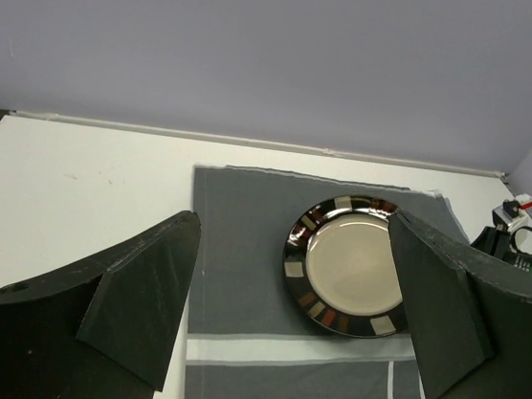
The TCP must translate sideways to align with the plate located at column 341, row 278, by 0.05 meters to the right.
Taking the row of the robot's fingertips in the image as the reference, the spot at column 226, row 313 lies below it.
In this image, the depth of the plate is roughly 0.56 meters.
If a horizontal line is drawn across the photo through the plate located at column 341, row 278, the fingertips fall above it.
